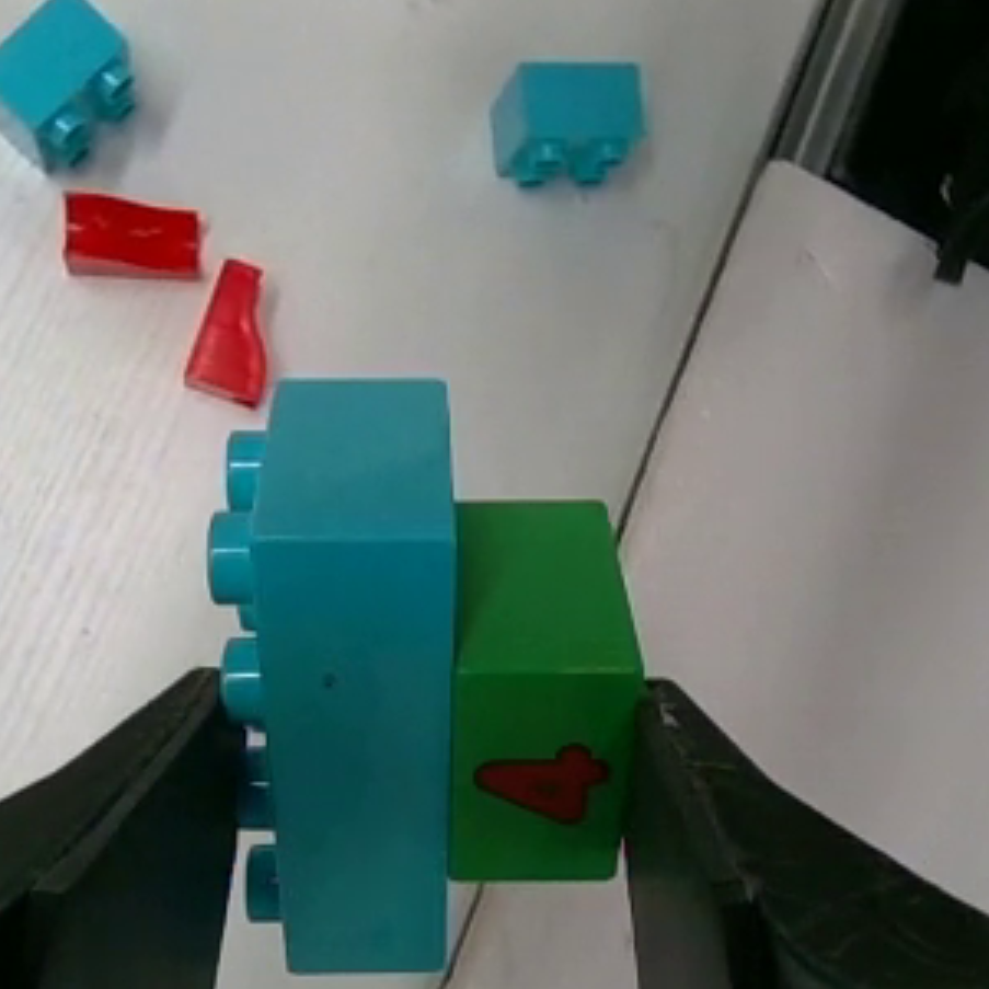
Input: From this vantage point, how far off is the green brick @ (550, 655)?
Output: Roughly 131 millimetres.
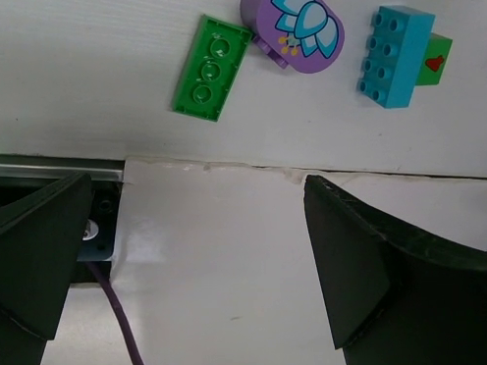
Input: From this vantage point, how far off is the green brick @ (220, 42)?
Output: Roughly 241 millimetres.
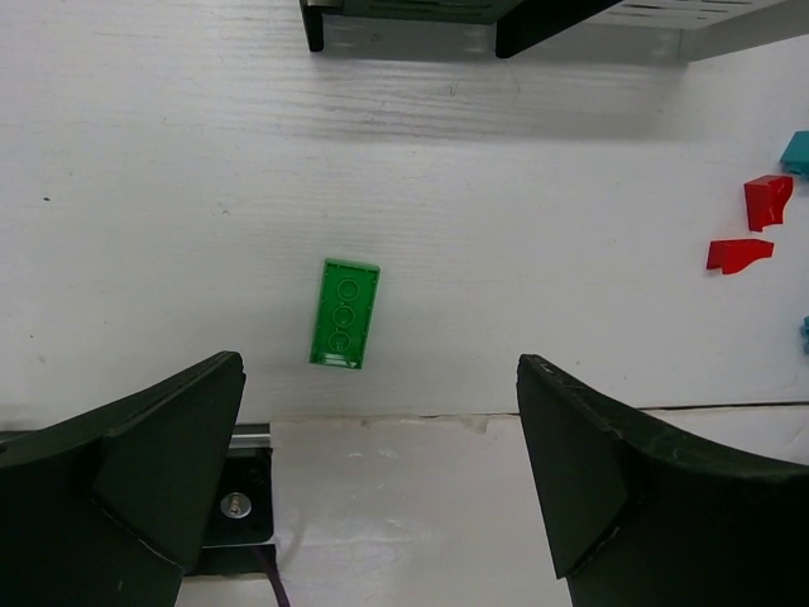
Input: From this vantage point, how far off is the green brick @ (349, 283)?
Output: Roughly 291 millimetres.
